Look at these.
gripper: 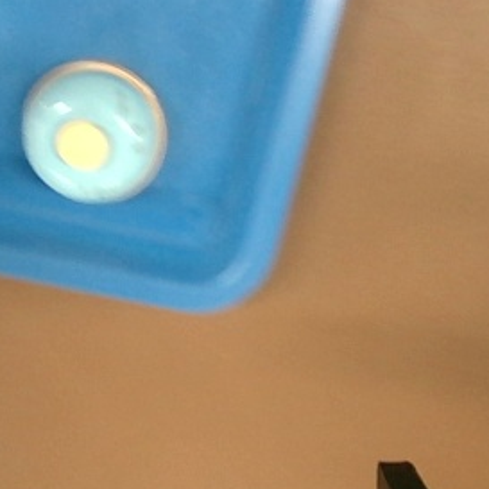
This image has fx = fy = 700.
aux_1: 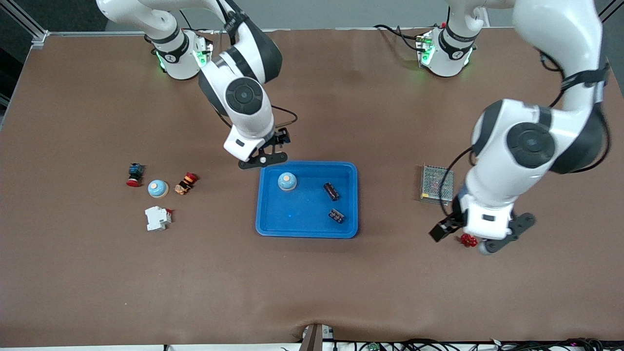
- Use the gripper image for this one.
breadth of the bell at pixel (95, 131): 0.061 metres
